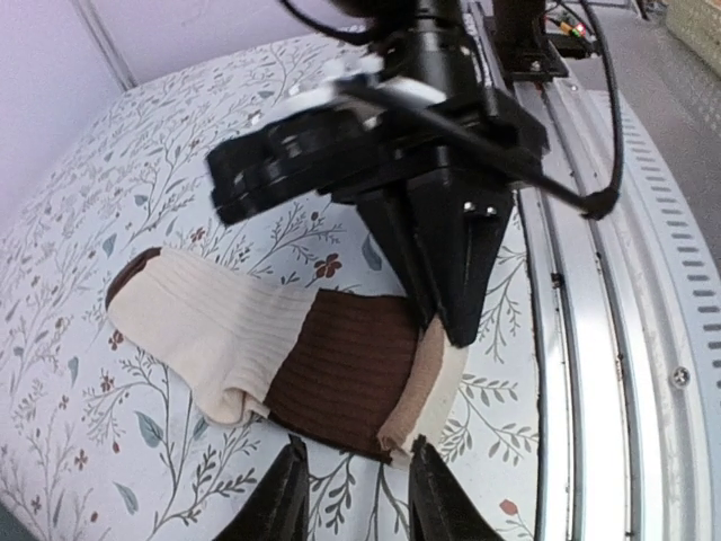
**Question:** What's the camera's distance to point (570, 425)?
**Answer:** About 14.8 centimeters

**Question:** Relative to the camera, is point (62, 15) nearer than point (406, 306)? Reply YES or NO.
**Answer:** NO

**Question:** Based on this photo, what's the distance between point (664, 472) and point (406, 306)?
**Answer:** About 15.8 centimeters

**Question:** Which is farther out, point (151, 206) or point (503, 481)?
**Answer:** Point (151, 206)

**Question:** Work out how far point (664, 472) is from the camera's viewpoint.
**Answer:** About 11.8 centimeters

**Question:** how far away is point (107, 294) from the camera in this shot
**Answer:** About 25.4 centimeters

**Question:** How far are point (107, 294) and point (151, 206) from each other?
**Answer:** About 11.5 centimeters

